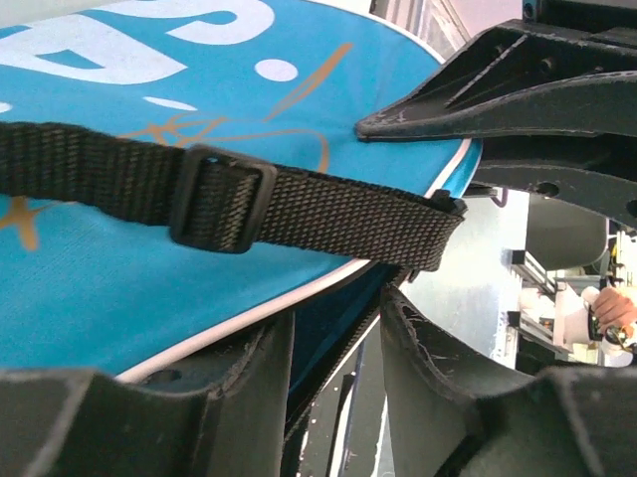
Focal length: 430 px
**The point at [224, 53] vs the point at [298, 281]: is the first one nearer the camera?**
no

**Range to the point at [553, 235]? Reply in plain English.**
It's roughly 76.9 inches from the lens.

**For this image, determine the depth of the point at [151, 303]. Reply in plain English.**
4.3 inches from the camera.

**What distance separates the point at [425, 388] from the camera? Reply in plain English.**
The camera is 2.7 inches from the point at [425, 388].

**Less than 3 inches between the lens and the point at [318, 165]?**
no

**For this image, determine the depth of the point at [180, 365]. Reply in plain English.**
Looks like 3.2 inches.

